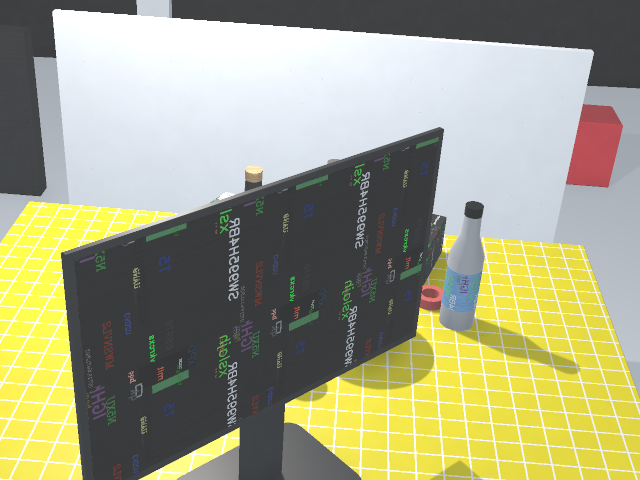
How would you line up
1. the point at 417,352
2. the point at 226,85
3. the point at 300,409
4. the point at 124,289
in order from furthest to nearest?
the point at 226,85, the point at 417,352, the point at 300,409, the point at 124,289

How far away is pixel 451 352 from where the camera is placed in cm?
155.2

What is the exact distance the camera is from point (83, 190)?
2.213 m

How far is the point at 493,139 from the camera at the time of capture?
2086 mm

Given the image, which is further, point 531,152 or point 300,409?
point 531,152

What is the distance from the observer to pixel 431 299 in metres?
1.652

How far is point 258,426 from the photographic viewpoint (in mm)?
1197

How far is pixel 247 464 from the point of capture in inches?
48.30

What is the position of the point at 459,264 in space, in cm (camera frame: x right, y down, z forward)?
(23.2, 4.1, 154.2)

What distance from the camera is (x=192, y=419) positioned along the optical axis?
1.088 m

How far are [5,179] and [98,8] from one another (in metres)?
1.578

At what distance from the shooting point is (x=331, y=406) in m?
1.416

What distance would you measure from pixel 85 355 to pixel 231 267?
7.31 inches

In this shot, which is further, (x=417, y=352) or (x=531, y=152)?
(x=531, y=152)

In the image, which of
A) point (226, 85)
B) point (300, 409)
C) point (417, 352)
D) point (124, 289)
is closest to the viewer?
point (124, 289)

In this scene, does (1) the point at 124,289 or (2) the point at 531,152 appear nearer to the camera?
(1) the point at 124,289

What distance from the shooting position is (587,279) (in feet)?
5.831

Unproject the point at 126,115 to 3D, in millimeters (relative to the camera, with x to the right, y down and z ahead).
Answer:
(-440, -283, 2109)

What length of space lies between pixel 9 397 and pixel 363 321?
560mm

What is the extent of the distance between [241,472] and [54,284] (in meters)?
0.598

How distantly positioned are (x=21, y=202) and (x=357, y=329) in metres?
2.665

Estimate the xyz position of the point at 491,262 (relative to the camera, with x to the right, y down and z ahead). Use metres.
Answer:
(0.335, 0.044, 1.811)

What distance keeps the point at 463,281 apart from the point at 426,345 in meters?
0.125
